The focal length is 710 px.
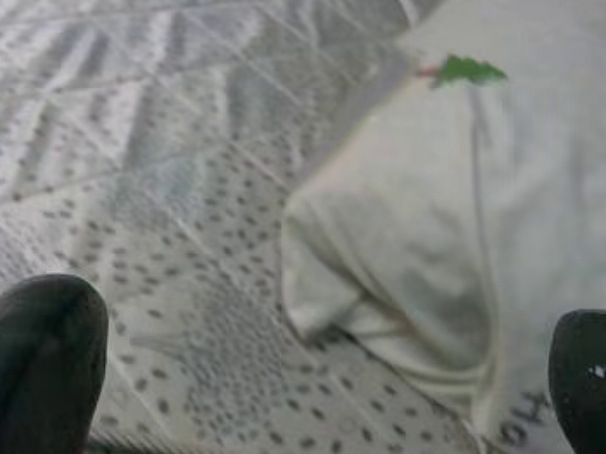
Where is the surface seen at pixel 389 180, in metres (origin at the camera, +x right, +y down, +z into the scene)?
(0.048, -0.025, 0.389)

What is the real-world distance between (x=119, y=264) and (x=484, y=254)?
0.209 m

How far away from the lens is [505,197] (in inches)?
14.55

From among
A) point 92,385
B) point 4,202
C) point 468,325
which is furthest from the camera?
point 4,202

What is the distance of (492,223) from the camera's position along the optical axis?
0.365 metres

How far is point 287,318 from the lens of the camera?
424 mm

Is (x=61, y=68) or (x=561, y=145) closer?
(x=561, y=145)

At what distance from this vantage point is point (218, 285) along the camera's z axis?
0.427 meters

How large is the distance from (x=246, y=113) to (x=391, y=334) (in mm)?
252

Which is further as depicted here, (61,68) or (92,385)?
(61,68)

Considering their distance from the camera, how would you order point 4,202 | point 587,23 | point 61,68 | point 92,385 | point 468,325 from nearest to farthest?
1. point 92,385
2. point 468,325
3. point 4,202
4. point 587,23
5. point 61,68

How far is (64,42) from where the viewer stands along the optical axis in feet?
1.918

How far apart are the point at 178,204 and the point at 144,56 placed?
0.192 metres

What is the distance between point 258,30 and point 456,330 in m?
0.426

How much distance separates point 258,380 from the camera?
1.254 feet

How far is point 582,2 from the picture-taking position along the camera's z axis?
50.4 cm

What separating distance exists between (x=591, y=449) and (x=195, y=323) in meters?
0.325

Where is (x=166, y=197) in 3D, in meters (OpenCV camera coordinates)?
(-0.091, -0.019, 0.474)

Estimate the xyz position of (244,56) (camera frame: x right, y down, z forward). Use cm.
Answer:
(-5.3, -15.5, 65.5)

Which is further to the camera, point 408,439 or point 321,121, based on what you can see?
point 321,121

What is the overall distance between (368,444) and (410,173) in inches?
5.85

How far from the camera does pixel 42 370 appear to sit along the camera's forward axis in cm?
7.5

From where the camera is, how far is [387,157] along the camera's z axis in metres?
0.396
